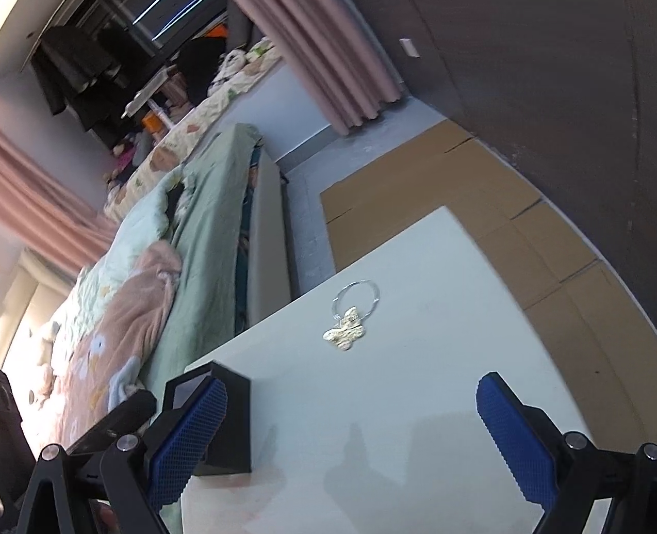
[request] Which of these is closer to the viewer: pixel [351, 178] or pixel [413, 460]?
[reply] pixel [413, 460]
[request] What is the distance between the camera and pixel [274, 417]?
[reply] 306 mm
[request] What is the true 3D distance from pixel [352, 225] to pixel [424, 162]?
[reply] 374 mm
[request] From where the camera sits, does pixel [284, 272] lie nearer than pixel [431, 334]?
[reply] nope
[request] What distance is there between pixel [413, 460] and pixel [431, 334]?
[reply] 107 mm
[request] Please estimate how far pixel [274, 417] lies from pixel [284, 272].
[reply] 732 mm
